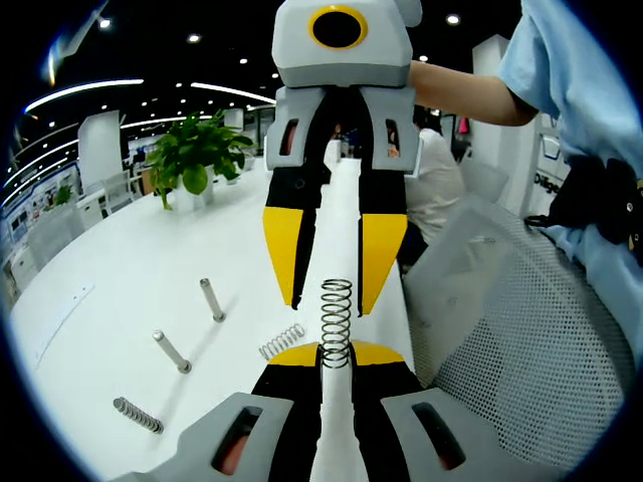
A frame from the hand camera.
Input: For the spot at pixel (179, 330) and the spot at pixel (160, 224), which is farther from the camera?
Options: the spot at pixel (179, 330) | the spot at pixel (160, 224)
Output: the spot at pixel (160, 224)
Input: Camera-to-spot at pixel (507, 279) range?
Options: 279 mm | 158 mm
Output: 158 mm
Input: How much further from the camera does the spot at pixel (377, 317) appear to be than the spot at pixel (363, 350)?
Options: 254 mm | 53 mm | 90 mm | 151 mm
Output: 151 mm
